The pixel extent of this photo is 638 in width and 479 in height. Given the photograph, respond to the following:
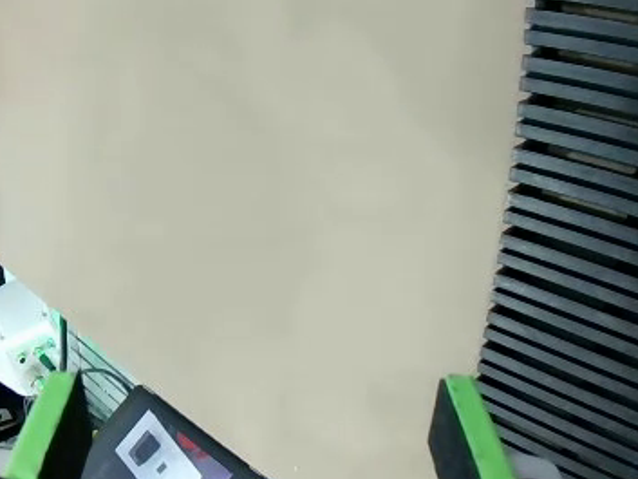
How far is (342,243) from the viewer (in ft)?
1.040

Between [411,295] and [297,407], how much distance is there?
0.396 ft

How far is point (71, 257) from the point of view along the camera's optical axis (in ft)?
1.760

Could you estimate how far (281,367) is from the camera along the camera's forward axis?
0.375m

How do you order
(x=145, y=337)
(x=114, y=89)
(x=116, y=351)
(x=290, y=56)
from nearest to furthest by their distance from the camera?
(x=290, y=56) < (x=114, y=89) < (x=145, y=337) < (x=116, y=351)

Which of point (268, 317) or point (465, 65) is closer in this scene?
point (465, 65)

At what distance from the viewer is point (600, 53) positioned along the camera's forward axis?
187 mm

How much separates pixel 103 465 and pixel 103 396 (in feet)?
0.572

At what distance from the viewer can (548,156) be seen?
21.0 cm

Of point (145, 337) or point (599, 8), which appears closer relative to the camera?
point (599, 8)

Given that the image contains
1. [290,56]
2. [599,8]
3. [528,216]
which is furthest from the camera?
[290,56]

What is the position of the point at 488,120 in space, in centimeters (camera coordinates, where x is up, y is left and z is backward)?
(4.6, -6.7, -24.6)

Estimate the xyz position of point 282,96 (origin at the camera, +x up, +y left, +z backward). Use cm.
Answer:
(7.1, 1.7, -31.7)

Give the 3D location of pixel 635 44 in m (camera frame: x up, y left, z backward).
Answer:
(0.059, -0.100, -0.179)

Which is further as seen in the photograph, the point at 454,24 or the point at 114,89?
the point at 114,89

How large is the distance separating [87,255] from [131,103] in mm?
160

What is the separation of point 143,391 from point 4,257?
25.2 centimetres

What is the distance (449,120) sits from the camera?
25.9cm

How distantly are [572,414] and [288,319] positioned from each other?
177mm

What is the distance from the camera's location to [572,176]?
8.07 inches

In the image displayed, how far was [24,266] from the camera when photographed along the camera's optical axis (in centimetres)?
62.4

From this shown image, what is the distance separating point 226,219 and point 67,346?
0.673m

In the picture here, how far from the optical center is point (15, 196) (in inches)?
23.33
